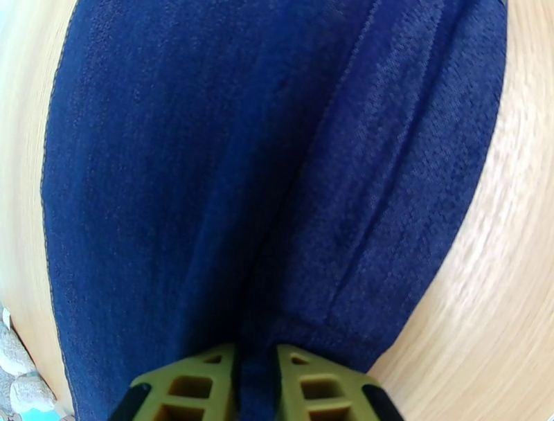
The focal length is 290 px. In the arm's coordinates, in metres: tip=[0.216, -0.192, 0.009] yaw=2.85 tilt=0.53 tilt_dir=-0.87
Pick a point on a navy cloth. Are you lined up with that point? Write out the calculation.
Navy cloth: at (262, 167)
Going straight down, the gripper lands at: (267, 355)
Offset right in the image ≈ -0.002 m
Offset up in the image ≈ 0.062 m
Image right, in the arm's axes = (cos(yaw), sin(yaw)) = (cos(2.85), sin(2.85)) = (-0.958, 0.287)
Image up, in the arm's axes = (-sin(yaw), cos(yaw)) = (-0.287, -0.958)
Move = offset right × image right + offset up × image up = -0.002 × (-0.958, 0.287) + 0.062 × (-0.287, -0.958) = (-0.016, -0.060) m
New position = tip + move = (0.216, -0.192) + (-0.016, -0.060) = (0.200, -0.252) m
Distance to move = √((-0.016)² + (-0.060)²) = 0.062 m
Lined up (within 0.02 m)? 0.062 ≥ 0.02, so no
